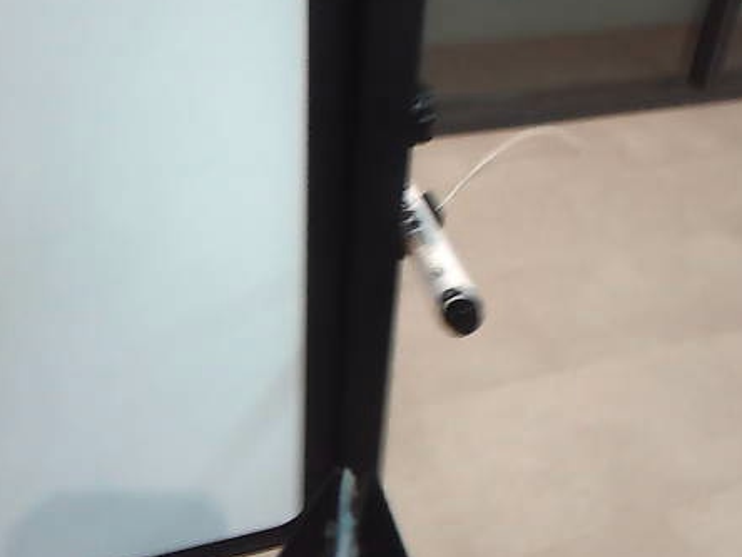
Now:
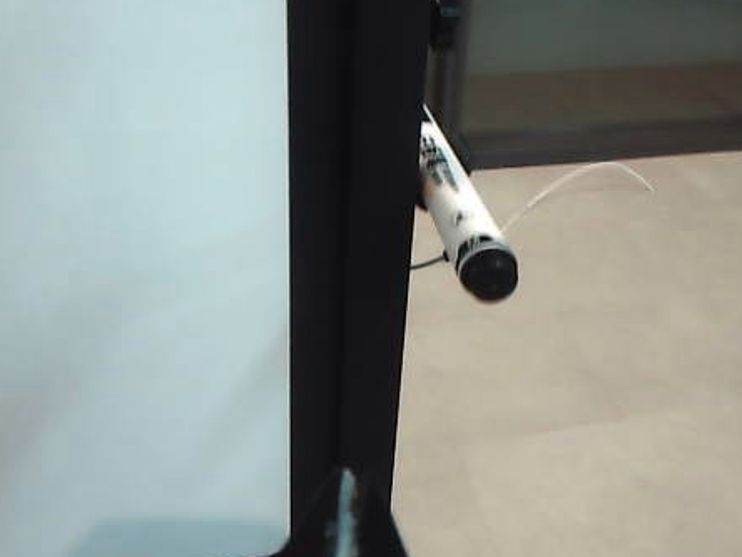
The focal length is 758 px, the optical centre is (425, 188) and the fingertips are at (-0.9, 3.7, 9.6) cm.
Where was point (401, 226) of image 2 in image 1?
[390, 278]
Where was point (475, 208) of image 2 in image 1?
[448, 263]
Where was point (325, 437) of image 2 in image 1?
[327, 436]
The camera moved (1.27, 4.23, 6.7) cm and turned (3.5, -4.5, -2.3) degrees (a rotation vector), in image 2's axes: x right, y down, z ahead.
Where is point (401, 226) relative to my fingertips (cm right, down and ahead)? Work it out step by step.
In image 1: (390, 278)
Lens distortion: small
With the camera's turn undone = (390, 278) rotated by (-3.5, 4.5, 2.3) degrees = (445, 325)
Parallax in y = 325 - 226 = 99 px
Pixels from centre = 325 - 188 = 137 px
Depth = (focal length × move down - pixels from centre × move ahead) / parallax = (758 × 4.23 - 137 × 6.7) / 99 = (3206.34 - 917.9) / 99 = 2288.44 / 99 = 23.1 cm
Right of the camera = (x - centre x) × depth / focal length = (401 - 425) × 23.1 / 758 = -0.7 cm
Down from the camera = (y - centre y) × depth / focal length = (226 - 188) × 23.1 / 758 = 1.2 cm
From the fingertips = (right, down, depth) - fingertips = (-0.7, 1.2, 23.1) - (-0.9, 3.7, 9.6) = (0.2, -2.5, 13.5) cm
Between the fingers? no
